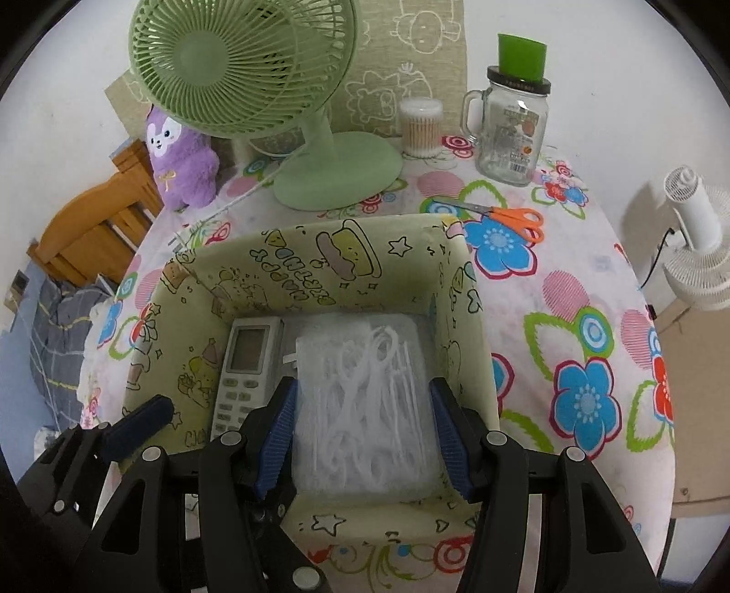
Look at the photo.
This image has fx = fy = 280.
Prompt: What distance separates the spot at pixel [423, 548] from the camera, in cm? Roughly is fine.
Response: The distance between the lens and the spot at pixel [423, 548] is 14 cm.

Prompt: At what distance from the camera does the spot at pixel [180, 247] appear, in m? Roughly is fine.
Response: From the viewpoint of this photo, the spot at pixel [180, 247] is 0.33 m away.

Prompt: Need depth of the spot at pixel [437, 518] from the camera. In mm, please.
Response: The spot at pixel [437, 518] is at a depth of 79 mm.

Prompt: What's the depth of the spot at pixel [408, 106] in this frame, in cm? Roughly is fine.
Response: The spot at pixel [408, 106] is at a depth of 28 cm.

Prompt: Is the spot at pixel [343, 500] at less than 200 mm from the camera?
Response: Yes.

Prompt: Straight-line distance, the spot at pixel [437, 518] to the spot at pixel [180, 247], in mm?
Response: The spot at pixel [437, 518] and the spot at pixel [180, 247] sit about 416 mm from each other.

